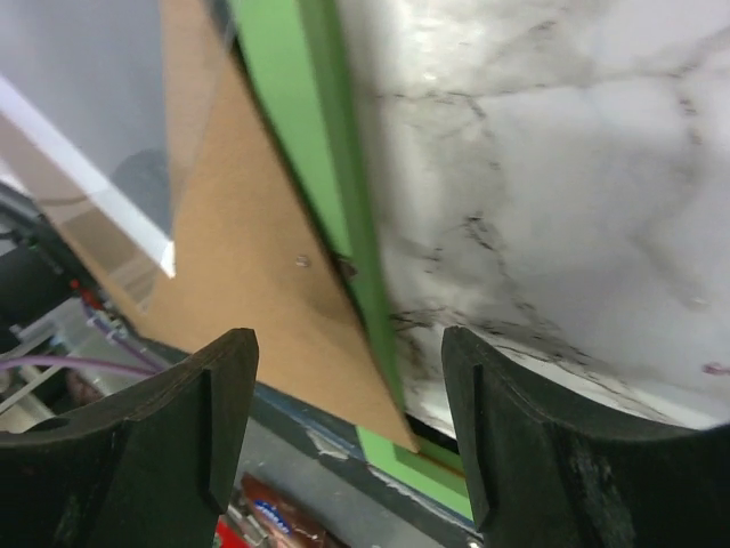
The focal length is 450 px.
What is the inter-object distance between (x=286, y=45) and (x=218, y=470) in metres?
0.102

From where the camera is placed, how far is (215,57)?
0.121m

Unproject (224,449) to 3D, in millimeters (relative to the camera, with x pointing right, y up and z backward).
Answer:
(-36, -44, -112)

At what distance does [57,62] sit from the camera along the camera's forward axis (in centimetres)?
19.0

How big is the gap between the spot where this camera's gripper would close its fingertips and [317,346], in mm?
43

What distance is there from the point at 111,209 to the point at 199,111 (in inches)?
5.70

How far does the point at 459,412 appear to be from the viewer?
0.415 feet

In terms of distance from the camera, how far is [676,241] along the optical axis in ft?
0.327

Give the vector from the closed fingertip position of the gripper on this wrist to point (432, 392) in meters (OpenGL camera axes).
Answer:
(0.035, -0.031, -0.048)

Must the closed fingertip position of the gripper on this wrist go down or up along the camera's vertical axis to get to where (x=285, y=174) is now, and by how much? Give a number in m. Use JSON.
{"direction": "up", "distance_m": 0.049}

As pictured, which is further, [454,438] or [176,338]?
[176,338]

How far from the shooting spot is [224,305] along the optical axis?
0.225 metres

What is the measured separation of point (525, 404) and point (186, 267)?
0.627 feet

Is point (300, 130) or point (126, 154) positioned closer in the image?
point (300, 130)

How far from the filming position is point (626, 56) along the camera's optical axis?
84mm

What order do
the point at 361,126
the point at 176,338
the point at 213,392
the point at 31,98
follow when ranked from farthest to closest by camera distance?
1. the point at 176,338
2. the point at 31,98
3. the point at 361,126
4. the point at 213,392

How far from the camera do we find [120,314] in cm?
42.1

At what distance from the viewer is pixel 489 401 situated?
0.310 ft

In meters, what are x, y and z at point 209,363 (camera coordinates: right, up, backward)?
(-0.038, -0.021, -0.106)

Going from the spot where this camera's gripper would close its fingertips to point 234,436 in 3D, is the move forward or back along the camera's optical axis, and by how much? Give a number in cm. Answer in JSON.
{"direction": "back", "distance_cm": 2.8}

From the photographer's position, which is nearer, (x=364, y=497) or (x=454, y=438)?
(x=454, y=438)

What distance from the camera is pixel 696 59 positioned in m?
0.079

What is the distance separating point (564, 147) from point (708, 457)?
0.078 metres

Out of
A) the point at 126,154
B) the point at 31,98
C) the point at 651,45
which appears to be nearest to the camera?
the point at 651,45

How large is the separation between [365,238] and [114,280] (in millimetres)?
280

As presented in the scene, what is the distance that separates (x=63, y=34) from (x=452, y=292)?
18.2 centimetres

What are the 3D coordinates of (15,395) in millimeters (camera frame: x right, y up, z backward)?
(-1881, -635, -2360)
